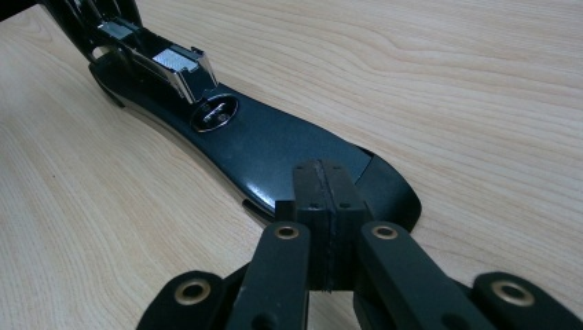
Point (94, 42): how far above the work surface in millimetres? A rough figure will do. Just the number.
38

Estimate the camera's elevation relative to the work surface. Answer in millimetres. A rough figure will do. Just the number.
115

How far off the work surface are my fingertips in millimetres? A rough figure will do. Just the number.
22

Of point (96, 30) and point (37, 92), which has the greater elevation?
point (96, 30)

